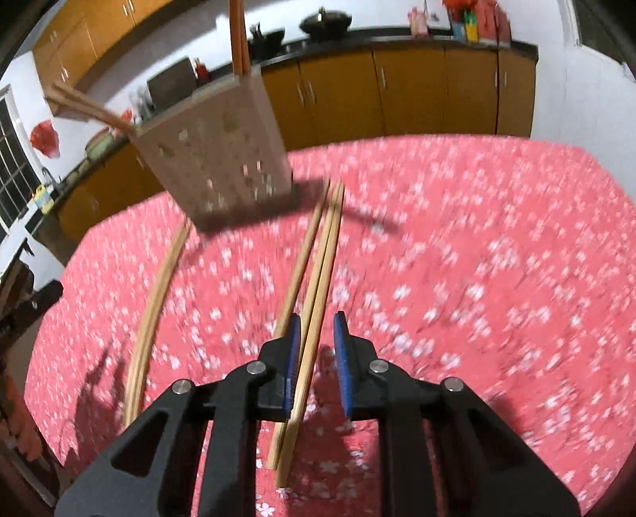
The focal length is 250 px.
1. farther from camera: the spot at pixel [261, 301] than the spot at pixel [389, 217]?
No.
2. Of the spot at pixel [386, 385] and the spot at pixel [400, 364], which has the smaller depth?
Looking at the spot at pixel [386, 385] and the spot at pixel [400, 364], what sits nearer the lens is the spot at pixel [386, 385].
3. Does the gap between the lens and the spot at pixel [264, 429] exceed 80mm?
Yes.
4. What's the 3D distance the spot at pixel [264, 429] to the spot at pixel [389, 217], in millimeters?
The real-world distance between the spot at pixel [264, 429] and the spot at pixel [389, 217] is approximately 195mm.
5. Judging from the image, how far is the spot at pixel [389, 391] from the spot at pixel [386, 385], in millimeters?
Measured point to point, the spot at pixel [389, 391] and the spot at pixel [386, 385] are 3mm apart.
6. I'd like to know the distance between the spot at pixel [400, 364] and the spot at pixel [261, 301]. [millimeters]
A string stretched from the spot at pixel [400, 364] to the spot at pixel [261, 301] would measure 111mm.
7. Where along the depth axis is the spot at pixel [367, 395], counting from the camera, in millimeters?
The range from the camera to the spot at pixel [367, 395] is 69mm.
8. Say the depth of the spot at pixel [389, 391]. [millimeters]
The distance between the camera and the spot at pixel [389, 391] comes out to 66mm.
